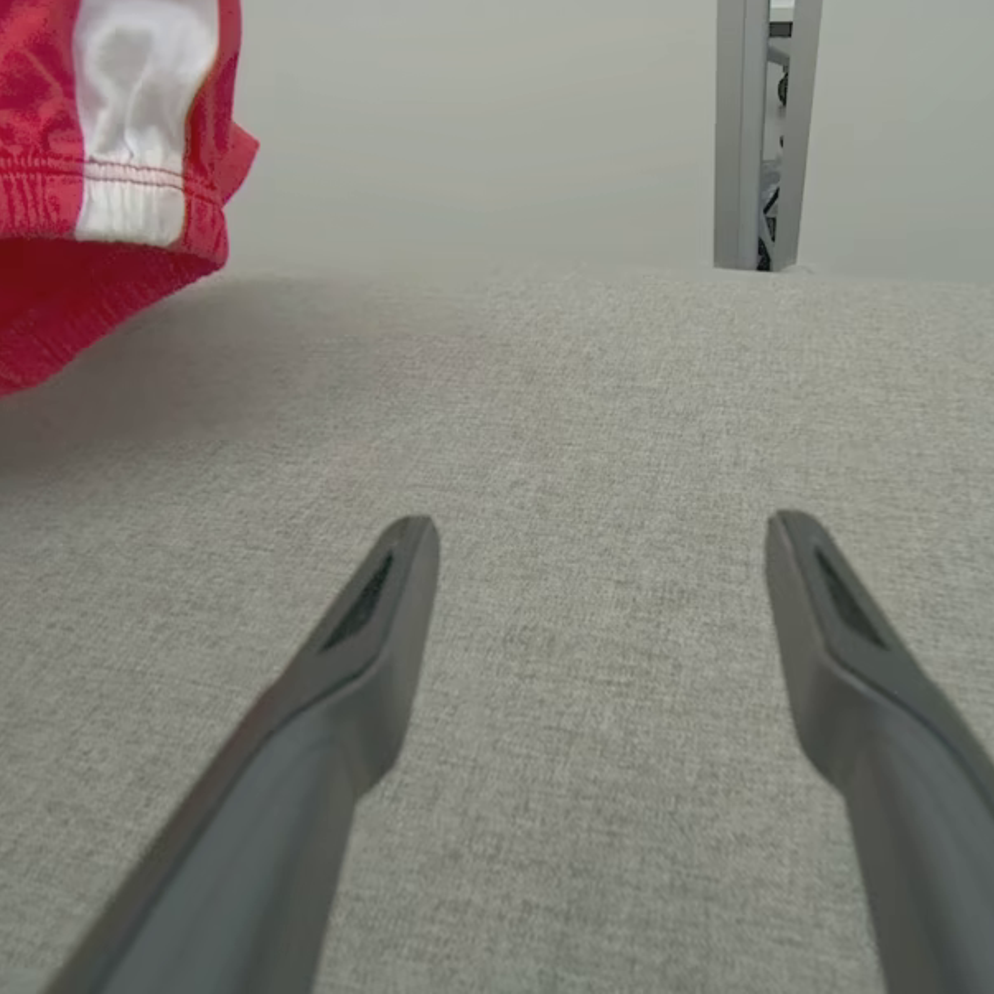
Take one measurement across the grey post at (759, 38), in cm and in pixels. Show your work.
Actual span ≈ 6.9 cm
Endpoints: (716, 38), (818, 39)
Span in the image = sqrt((818 - 716)^2 + (39 - 38)^2) = 102 px
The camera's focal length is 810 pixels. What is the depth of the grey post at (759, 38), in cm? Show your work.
Distance from the camera = focal length * actual span / span in the image = 810 * 6.9 / 102 = 54.8 cm
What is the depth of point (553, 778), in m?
0.15
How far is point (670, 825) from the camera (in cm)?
14.7
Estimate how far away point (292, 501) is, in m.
0.22
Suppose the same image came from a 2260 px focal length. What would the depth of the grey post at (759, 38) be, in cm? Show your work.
Distance from the camera = focal length * actual span / span in the image = 2260 * 6.9 / 102 = 152.9 cm
